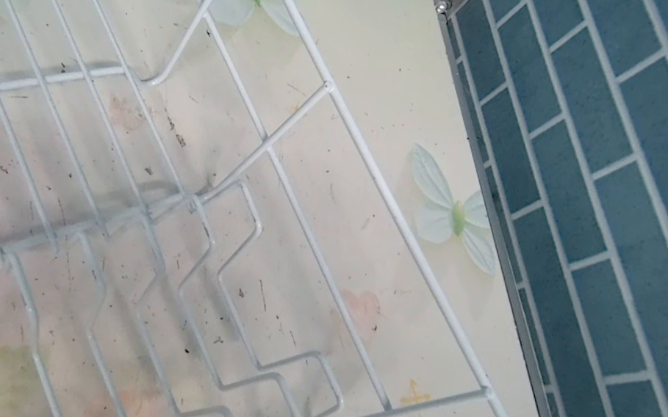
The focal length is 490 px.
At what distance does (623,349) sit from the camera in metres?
0.448

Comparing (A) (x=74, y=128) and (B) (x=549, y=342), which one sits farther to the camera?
(B) (x=549, y=342)

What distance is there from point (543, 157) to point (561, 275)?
10.6cm

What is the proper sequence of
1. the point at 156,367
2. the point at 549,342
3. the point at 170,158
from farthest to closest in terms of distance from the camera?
1. the point at 549,342
2. the point at 170,158
3. the point at 156,367

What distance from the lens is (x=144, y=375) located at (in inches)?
9.67

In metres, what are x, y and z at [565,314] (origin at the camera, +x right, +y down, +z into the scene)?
(0.200, 0.091, 0.490)

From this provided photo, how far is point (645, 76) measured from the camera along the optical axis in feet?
1.525

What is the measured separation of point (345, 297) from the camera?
346mm

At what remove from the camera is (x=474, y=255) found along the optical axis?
439 mm

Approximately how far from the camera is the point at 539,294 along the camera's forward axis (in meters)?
0.512

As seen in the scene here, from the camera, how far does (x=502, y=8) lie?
22.94 inches

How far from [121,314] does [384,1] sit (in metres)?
0.381

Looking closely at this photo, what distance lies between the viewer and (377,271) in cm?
37.1

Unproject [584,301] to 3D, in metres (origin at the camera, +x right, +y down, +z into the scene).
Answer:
(0.210, 0.078, 0.478)

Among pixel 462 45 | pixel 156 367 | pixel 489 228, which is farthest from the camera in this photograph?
pixel 462 45

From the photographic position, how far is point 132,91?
1.010 ft

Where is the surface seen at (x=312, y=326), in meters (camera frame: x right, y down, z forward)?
(-0.015, 0.072, 0.321)

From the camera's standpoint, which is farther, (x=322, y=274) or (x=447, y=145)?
(x=447, y=145)

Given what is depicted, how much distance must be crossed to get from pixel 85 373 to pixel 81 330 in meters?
0.021

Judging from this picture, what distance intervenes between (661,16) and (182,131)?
38.7cm

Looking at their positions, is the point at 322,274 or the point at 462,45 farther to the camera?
the point at 462,45

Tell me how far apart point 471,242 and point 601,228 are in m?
0.115

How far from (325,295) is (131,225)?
0.135m
